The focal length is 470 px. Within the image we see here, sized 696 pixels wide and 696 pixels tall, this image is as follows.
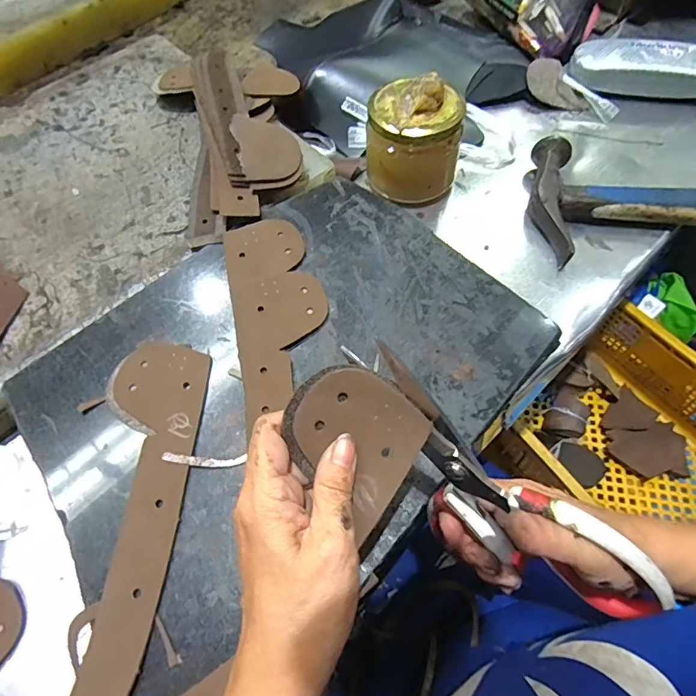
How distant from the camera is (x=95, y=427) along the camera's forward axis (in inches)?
12.33

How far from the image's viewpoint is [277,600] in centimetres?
19.5

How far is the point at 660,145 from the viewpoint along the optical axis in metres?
0.485

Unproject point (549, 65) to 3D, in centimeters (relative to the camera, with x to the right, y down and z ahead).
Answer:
(22.3, -31.3, 52.0)

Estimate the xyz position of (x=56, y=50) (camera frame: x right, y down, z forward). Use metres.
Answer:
(-0.355, -0.362, 0.572)

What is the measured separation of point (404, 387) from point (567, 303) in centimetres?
23.2

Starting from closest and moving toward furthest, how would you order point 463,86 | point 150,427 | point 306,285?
point 150,427 < point 306,285 < point 463,86

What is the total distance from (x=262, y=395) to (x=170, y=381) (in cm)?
6.6

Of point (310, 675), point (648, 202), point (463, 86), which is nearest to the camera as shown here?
point (310, 675)

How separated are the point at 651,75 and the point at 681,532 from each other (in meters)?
0.477

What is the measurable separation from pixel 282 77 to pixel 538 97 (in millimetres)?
277

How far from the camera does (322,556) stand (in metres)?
0.197

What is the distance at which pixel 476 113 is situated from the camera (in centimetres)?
50.5

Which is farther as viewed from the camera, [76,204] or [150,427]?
[76,204]

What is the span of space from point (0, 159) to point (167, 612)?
0.436 m

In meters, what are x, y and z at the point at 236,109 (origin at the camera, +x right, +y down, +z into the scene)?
(-0.100, -0.213, 0.420)

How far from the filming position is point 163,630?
26.3cm

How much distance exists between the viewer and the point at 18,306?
0.364 meters

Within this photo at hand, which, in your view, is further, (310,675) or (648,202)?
(648,202)

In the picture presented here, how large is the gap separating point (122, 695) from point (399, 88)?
474 millimetres

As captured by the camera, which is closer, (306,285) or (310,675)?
(310,675)

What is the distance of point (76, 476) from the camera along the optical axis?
0.298 meters

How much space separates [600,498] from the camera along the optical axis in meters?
0.884
